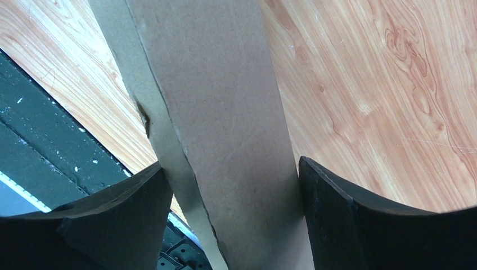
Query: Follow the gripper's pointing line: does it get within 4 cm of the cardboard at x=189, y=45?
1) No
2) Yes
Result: 1) No
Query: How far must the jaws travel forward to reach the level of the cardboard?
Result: 0.6 cm
